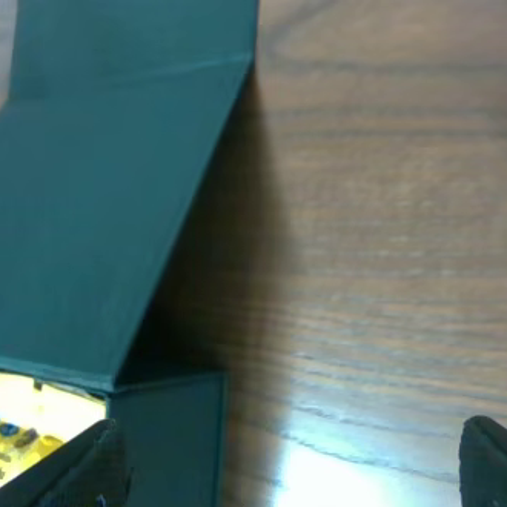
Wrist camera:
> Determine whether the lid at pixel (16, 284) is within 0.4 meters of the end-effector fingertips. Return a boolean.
true
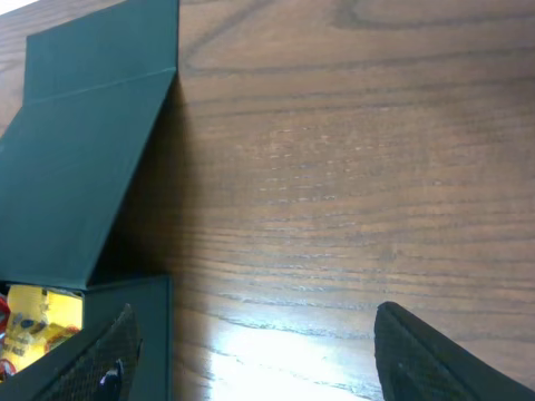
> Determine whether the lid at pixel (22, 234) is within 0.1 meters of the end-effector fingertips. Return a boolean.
false
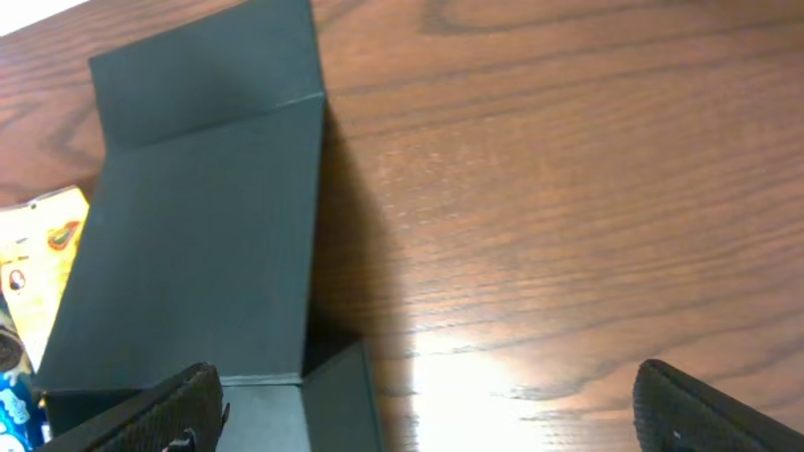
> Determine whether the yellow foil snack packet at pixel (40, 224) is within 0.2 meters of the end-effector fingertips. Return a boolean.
false
